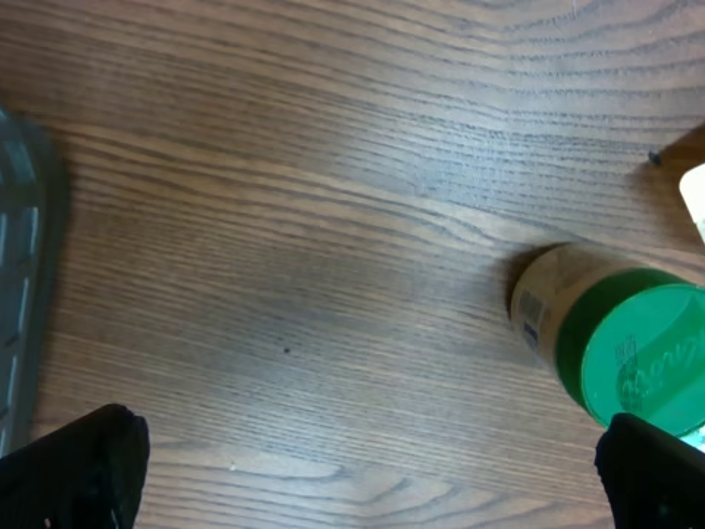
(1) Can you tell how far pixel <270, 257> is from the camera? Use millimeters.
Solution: approximately 252 mm
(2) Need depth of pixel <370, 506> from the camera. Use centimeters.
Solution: approximately 28.4 cm
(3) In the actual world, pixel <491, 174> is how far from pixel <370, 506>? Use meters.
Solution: approximately 0.205 m
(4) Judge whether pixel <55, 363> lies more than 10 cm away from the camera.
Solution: yes
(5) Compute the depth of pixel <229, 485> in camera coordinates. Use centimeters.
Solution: approximately 28.0 cm
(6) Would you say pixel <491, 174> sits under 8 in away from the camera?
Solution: no
